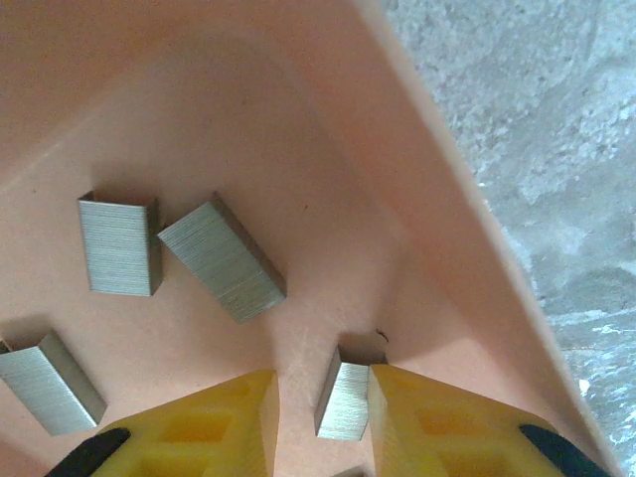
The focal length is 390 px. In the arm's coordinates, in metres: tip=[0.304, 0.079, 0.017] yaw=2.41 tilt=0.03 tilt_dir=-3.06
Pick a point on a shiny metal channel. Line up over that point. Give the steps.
Shiny metal channel: at (43, 375)
Spot straight below the gripper: (323, 379)
Offset right in the picture ≈ -0.063 m
Offset up in the picture ≈ 0.008 m
Picture right, in the arm's axes = (cos(yaw), sin(yaw)) = (cos(2.41), sin(2.41)) = (-0.744, 0.668)
Picture up, in the arm's axes = (-sin(yaw), cos(yaw)) = (-0.668, -0.744)
Move = offset right · picture right + offset up · picture up = -0.063 · (-0.744, 0.668) + 0.008 · (-0.668, -0.744) = (0.042, -0.048) m
Target = tip + move = (0.304, 0.079) + (0.042, -0.048) = (0.346, 0.031) m
Distance to move = √(0.042² + (-0.048)²) = 0.064 m
Already lined up (within 0.02 m)? 0.064 ≥ 0.02, so no
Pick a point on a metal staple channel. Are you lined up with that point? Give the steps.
Metal staple channel: at (209, 238)
Spot straight below the gripper: (323, 379)
Offset right in the picture ≈ -0.021 m
Offset up in the picture ≈ 0.040 m
Picture right, in the arm's axes = (cos(yaw), sin(yaw)) = (cos(2.41), sin(2.41)) = (-0.744, 0.668)
Picture up, in the arm's axes = (-sin(yaw), cos(yaw)) = (-0.668, -0.744)
Move = offset right · picture right + offset up · picture up = -0.021 · (-0.744, 0.668) + 0.040 · (-0.668, -0.744) = (-0.011, -0.044) m
Target = tip + move = (0.304, 0.079) + (-0.011, -0.044) = (0.293, 0.035) m
Distance to move = √((-0.011)² + (-0.044)²) = 0.045 m
Lined up (within 0.02 m)? 0.045 ≥ 0.02, so no
